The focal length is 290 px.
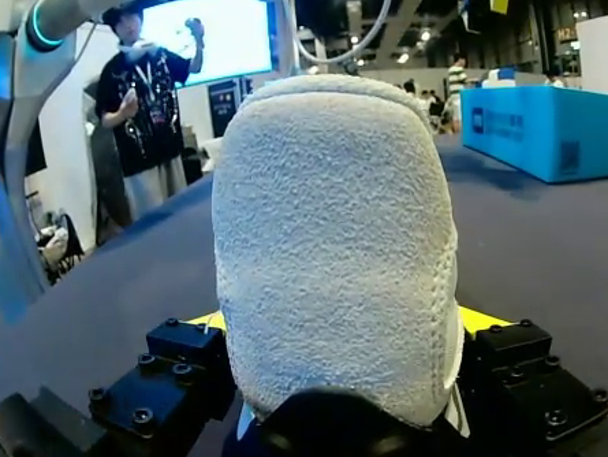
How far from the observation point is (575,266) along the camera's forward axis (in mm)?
142

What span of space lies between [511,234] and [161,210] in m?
0.50

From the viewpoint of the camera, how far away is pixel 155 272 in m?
0.26

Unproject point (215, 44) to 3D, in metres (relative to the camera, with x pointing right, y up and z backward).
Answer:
(-0.627, 1.153, -1.526)

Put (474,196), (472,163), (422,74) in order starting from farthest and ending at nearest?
(422,74) → (472,163) → (474,196)

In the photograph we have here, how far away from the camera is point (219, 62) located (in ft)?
5.18

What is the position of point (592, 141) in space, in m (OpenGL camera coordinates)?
(0.417, 0.118, -0.245)

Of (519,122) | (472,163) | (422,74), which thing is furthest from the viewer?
(422,74)

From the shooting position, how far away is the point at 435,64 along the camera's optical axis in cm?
511.2

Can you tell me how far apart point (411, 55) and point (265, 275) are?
22.351ft

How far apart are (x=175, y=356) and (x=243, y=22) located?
1.99 metres

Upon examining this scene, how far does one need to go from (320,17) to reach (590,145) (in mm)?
6410

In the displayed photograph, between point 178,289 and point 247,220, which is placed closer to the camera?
point 247,220

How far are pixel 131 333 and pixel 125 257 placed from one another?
15.6 centimetres

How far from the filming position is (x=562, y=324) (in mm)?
107

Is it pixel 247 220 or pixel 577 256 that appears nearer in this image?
pixel 247 220

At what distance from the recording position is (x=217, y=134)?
436.3cm

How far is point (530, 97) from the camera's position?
29.1 cm

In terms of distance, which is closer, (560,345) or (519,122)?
(560,345)

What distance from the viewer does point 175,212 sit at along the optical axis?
43.3 centimetres

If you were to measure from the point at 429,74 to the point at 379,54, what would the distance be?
120.6cm

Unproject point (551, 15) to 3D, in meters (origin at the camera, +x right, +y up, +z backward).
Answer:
(4.869, 4.306, -2.927)

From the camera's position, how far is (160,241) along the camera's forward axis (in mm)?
327
